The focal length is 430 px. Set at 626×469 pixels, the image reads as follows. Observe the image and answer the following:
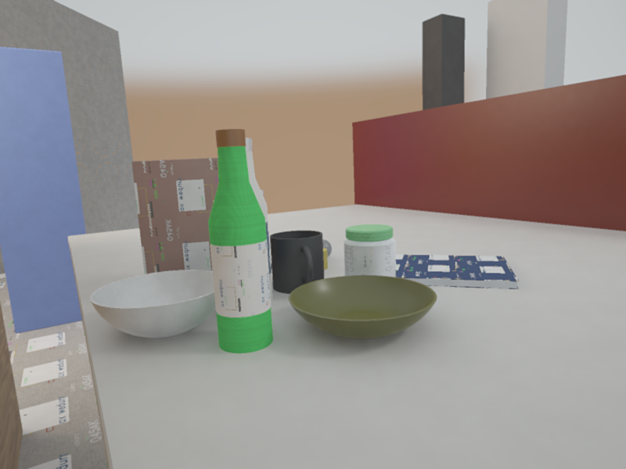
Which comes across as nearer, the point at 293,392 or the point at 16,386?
the point at 293,392

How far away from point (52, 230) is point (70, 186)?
252mm

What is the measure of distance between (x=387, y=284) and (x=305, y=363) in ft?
0.635

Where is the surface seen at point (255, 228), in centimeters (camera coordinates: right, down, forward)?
(-5.9, -0.6, 43.7)

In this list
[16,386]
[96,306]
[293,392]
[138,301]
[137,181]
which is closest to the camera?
[293,392]

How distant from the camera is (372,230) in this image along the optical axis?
58.3 centimetres

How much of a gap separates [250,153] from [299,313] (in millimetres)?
240

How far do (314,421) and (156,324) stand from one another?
226 millimetres

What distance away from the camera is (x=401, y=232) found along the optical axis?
113.8 cm

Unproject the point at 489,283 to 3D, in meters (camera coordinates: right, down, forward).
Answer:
(0.260, 0.072, 0.629)

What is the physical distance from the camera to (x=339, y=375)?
39.4 cm

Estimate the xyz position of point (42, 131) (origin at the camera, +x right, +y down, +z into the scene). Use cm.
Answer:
(-136.9, -52.1, 216.6)

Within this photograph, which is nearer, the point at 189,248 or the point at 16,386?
the point at 189,248

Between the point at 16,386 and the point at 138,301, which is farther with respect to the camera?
the point at 16,386

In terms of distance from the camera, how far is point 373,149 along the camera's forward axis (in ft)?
5.803

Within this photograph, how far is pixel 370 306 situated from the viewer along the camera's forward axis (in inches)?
21.93

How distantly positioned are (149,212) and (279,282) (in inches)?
8.74

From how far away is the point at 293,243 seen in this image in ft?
2.075

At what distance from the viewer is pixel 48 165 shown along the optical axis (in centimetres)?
219.7

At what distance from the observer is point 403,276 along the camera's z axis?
669 mm

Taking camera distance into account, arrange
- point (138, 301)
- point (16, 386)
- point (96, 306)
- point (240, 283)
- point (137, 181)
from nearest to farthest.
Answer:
point (240, 283), point (96, 306), point (138, 301), point (137, 181), point (16, 386)

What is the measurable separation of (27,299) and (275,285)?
83.66 inches

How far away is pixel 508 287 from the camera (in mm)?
623
